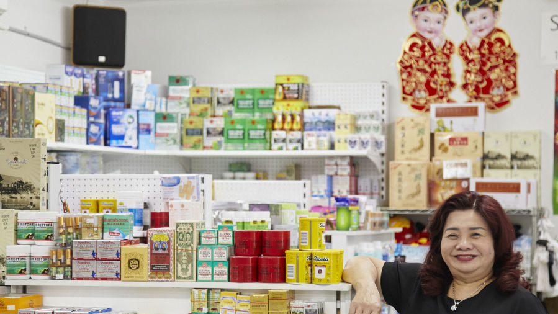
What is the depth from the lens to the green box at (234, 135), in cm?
714.5
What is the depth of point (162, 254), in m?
3.54
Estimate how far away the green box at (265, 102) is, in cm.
714.1
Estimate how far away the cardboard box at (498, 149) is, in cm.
685.9
